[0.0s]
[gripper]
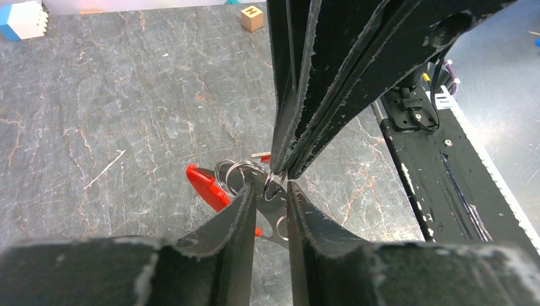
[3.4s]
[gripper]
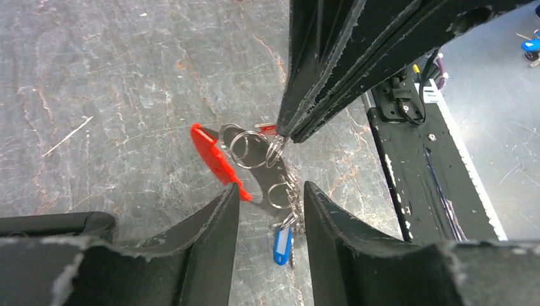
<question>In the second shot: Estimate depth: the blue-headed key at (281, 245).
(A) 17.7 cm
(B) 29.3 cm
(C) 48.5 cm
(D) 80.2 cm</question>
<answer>B</answer>
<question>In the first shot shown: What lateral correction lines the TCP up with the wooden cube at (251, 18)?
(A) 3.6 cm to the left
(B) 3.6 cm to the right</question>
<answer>A</answer>
